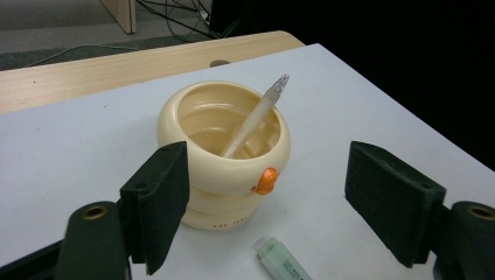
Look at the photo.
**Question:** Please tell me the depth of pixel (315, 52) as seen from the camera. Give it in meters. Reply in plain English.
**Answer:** Pixel (315, 52) appears at a camera distance of 0.519 m.

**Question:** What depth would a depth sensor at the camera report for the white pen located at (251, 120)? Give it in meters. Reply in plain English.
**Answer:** The camera is separated from the white pen located at (251, 120) by 0.198 m.

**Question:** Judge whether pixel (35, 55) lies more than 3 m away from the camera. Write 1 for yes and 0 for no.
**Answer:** 0

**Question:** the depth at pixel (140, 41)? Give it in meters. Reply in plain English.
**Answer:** Pixel (140, 41) lies at roughly 1.551 m from the camera.

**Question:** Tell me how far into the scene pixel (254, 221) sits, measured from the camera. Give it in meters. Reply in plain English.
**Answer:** The camera sees pixel (254, 221) at a depth of 0.247 m.

